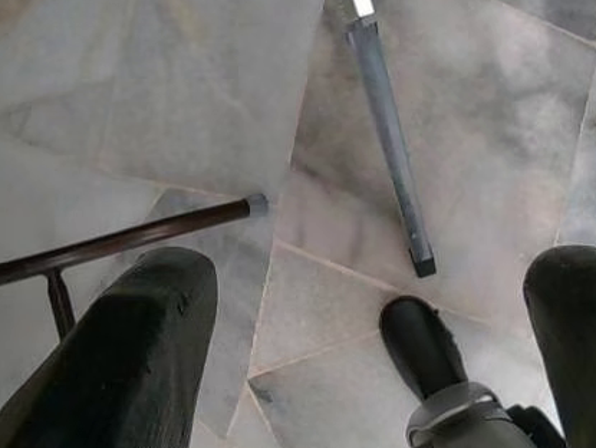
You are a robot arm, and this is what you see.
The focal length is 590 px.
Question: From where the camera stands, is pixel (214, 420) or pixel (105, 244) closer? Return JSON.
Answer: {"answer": "pixel (105, 244)"}

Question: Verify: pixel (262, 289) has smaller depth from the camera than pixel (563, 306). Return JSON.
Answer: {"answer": false}

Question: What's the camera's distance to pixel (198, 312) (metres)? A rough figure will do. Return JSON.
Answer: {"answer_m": 0.09}

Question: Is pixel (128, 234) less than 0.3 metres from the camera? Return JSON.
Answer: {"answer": false}

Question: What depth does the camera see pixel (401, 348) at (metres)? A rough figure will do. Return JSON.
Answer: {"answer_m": 0.63}

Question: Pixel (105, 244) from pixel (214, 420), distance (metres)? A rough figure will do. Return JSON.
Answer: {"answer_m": 0.25}

